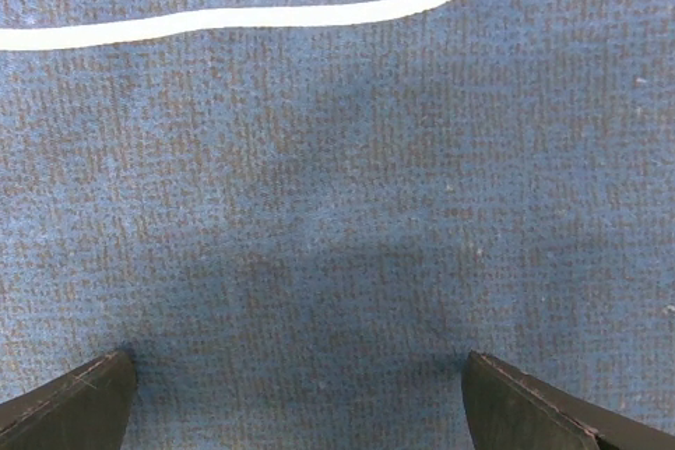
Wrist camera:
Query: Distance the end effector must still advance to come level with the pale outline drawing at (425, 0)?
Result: approx. 6.1 centimeters
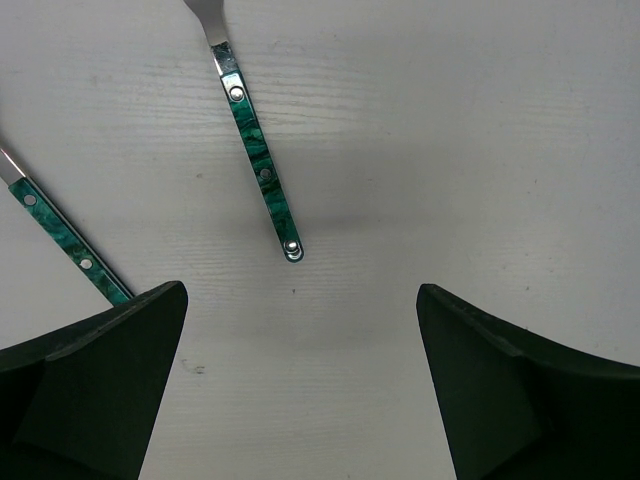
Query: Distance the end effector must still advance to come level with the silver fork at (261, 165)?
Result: approx. 9.7 centimeters
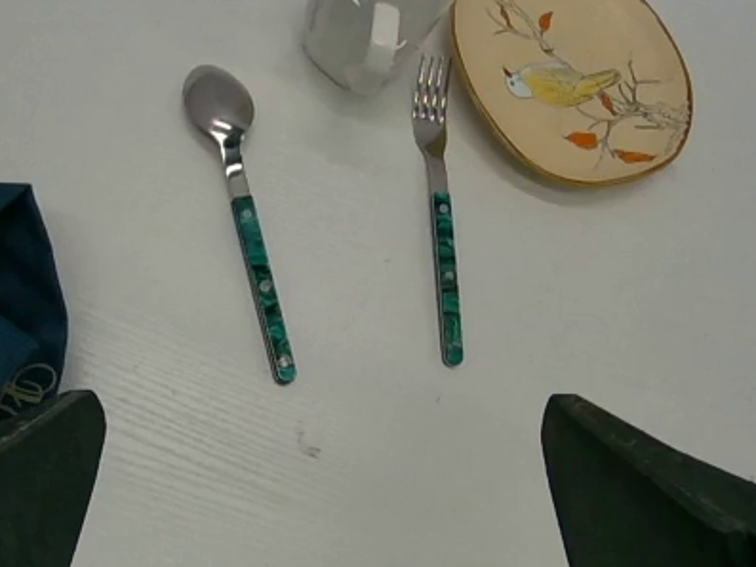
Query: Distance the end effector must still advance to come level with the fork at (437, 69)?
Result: approx. 38.6 centimeters
